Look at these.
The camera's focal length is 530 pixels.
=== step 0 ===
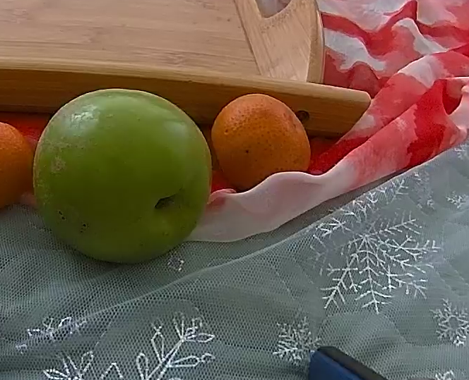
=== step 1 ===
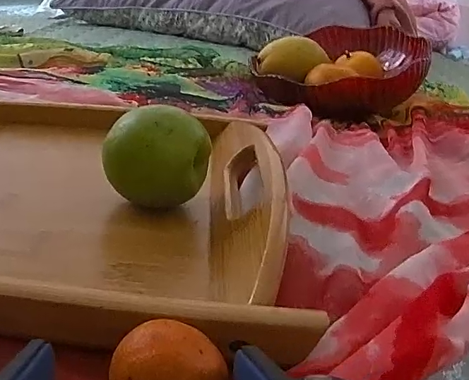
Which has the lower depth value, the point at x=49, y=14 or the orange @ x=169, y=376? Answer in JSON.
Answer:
{"estimate": "orange @ x=169, y=376"}
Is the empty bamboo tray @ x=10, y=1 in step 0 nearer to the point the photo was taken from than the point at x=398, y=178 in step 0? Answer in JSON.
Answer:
{"estimate": false}
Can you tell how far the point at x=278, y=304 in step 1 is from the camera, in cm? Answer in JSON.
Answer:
{"estimate_cm": 22.9}
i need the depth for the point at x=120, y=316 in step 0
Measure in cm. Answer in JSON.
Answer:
{"estimate_cm": 15.0}
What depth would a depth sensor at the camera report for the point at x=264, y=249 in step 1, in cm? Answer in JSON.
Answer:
{"estimate_cm": 21.6}
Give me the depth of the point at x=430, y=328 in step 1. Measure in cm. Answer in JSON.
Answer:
{"estimate_cm": 20.2}
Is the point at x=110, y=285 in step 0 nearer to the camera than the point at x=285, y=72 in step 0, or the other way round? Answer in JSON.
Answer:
{"estimate": "point at x=110, y=285 in step 0"}
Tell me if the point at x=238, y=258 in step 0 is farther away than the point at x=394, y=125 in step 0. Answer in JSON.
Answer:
{"estimate": false}
